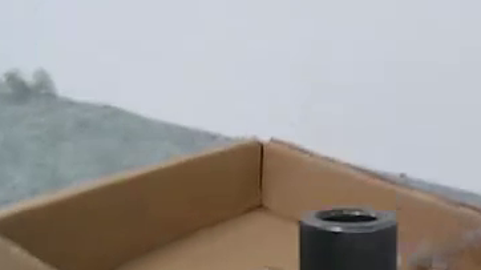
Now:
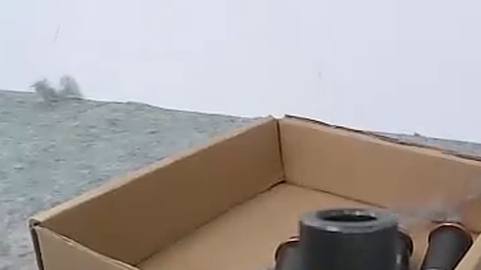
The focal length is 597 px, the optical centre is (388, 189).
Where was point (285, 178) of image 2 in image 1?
[261, 205]
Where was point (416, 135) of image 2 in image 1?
[403, 176]
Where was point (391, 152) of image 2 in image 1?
[379, 189]
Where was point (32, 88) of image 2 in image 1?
[3, 77]
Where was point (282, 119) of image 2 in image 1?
[267, 142]
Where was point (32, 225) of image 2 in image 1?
out of view
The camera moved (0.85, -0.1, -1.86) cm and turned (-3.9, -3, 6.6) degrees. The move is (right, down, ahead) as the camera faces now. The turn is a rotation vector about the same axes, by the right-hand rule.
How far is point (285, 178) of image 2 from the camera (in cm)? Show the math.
Match in image 1: (261, 205)
Lens distortion: small
With the camera's turn undone = (261, 205) rotated by (3.9, 3, -6.6) degrees = (294, 177)
Disparity in x = 294 - 285 = 9 px, too small to triangulate
Depth: about 35.0 cm
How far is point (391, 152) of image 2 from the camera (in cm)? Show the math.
Match in image 1: (379, 189)
Lens distortion: small
With the camera's turn undone = (379, 189) rotated by (3.9, 3, -6.6) degrees = (408, 148)
Disparity in x = 408 - 391 = 17 px
Pixels from centre = 408 - 388 = 20 px
Depth = (focal length * move right - pixels from centre * move ahead) / disparity = (597 * 0.85 - 20 * (-1.86)) / 17 = (507.45 - (-37.2)) / 17 = 544.65 / 17 = 32.0 cm
